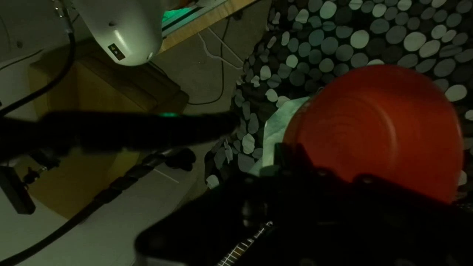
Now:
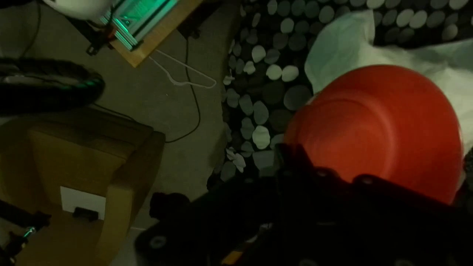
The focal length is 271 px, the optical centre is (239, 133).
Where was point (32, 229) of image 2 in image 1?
[45, 168]
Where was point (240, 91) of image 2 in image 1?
[245, 96]
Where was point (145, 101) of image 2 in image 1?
[179, 62]
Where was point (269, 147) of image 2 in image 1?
[251, 154]
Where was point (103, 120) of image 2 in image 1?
[139, 68]
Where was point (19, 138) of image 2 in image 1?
[67, 67]
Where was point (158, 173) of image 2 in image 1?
hidden
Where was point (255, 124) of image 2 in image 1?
[247, 130]
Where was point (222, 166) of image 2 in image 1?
[218, 148]
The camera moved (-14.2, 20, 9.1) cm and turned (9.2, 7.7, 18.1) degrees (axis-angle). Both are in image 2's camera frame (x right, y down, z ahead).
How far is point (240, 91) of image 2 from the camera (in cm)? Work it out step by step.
In image 1: (245, 96)
Lens distortion: small
Corrected for the turn = (245, 96) rotated by (-9.2, -7.7, -18.1) degrees = (204, 145)
Disparity in y = 145 - 91 = 54 px
Pixels from centre = 145 - 133 = 12 px
Depth = (focal length × move down - pixels from centre × move ahead) / disparity = (271 × 20 - 12 × 9.1) / 54 = (5420 - 109.2) / 54 = 5310.8 / 54 = 98.3 cm
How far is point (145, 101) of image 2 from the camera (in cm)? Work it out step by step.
In image 1: (179, 62)
Lens distortion: small
Corrected for the turn = (179, 62) rotated by (-9.2, -7.7, -18.1) degrees = (129, 132)
Disparity in y = 132 - 101 = 31 px
Pixels from centre = 132 - 133 = -1 px
Depth = (focal length × move down - pixels from centre × move ahead) / disparity = (271 × 20 - (-1) × 9.1) / 31 = (5420 - (-9.1)) / 31 = 5429.1 / 31 = 175.1 cm
